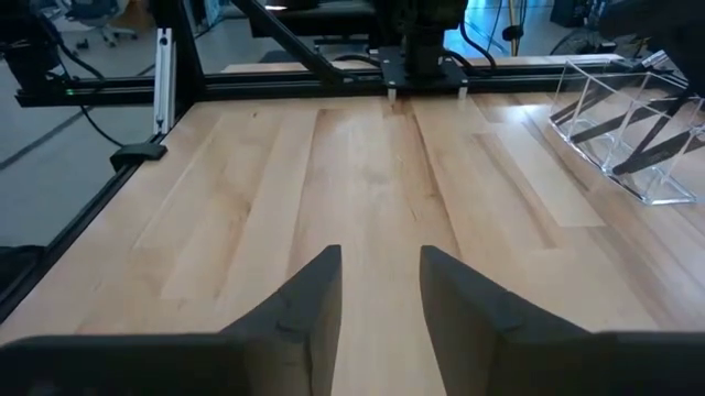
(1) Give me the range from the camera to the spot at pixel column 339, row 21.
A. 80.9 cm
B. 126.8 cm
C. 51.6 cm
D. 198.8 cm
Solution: A. 80.9 cm
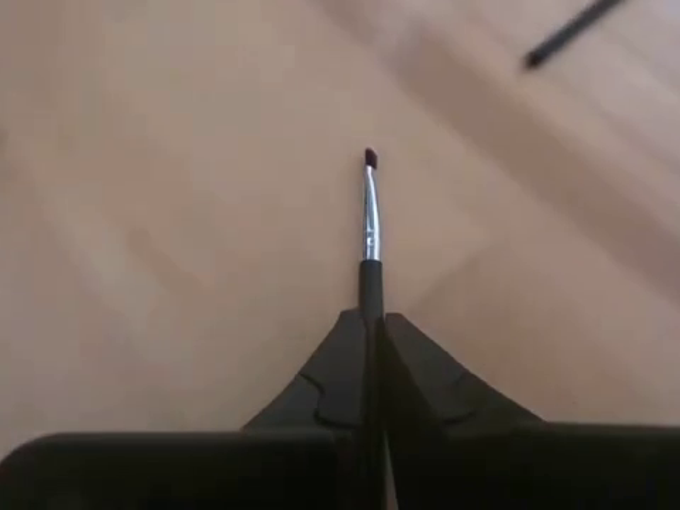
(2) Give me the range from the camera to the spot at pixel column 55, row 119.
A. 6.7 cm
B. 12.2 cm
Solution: B. 12.2 cm
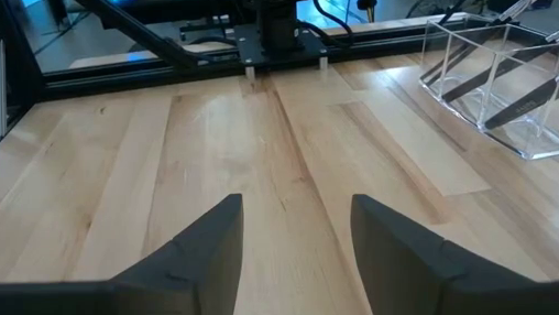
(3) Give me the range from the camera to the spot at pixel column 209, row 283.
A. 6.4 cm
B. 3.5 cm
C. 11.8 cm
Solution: A. 6.4 cm
